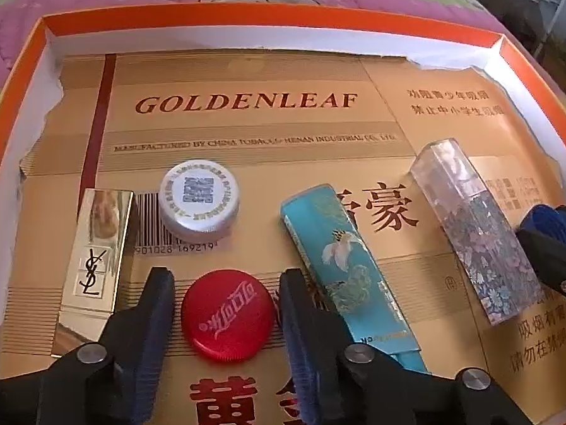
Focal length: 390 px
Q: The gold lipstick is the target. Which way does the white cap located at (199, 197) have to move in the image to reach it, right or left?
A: Left.
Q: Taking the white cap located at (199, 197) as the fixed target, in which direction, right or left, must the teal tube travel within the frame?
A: Left.
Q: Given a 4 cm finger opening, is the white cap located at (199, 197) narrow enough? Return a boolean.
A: True
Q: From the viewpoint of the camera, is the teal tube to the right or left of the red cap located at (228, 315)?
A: Right.
